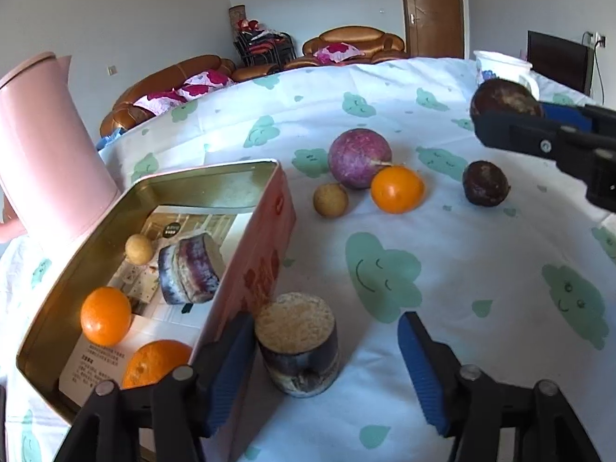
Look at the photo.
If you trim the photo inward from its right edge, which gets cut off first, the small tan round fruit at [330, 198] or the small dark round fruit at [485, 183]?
the small dark round fruit
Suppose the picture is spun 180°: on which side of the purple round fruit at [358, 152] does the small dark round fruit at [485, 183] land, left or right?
left
